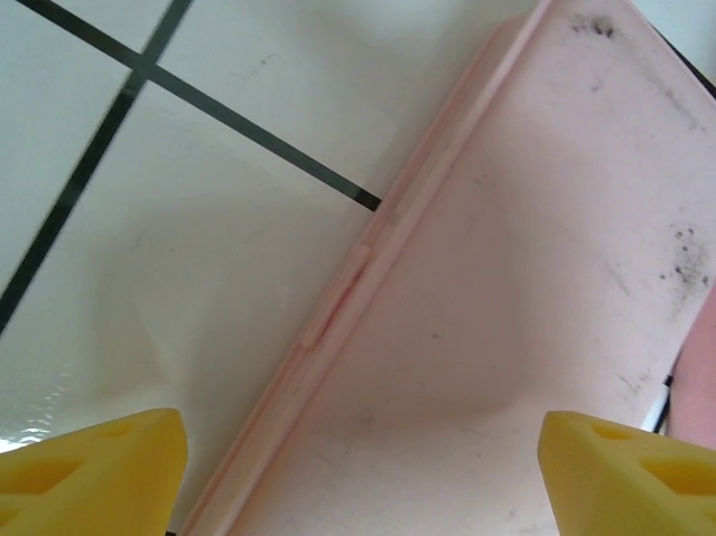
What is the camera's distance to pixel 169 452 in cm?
8.8

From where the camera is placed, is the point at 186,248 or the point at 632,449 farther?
the point at 186,248

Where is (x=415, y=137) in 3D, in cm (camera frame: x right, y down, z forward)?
(1.6, -3.7, 12.3)

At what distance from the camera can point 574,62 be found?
0.105m

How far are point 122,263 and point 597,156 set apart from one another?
0.383ft

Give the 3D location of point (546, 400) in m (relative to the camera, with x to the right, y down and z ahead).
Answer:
(0.047, 0.033, 0.109)

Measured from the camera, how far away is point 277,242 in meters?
0.113

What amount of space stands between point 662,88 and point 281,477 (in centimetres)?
13.4

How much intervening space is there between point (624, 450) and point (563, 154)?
6.6 centimetres

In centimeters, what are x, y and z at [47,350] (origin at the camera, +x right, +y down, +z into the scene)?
(-7.0, 1.9, 9.8)

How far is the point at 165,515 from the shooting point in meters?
0.087

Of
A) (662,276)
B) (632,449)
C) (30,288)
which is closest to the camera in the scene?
(632,449)

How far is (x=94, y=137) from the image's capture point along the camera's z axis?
0.099 m

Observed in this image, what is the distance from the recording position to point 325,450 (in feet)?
0.321

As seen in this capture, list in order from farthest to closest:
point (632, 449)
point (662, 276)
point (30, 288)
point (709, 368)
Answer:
point (709, 368) > point (662, 276) > point (30, 288) > point (632, 449)

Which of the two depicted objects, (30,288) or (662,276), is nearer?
(30,288)

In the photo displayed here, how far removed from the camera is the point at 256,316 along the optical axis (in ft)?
0.370

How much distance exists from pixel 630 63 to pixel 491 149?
0.046m

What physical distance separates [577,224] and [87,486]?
11.1 centimetres

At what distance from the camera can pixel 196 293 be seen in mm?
108

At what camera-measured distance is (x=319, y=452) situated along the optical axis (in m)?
0.098

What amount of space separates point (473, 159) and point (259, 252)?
5.6 cm

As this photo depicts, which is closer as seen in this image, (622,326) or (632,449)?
(632,449)
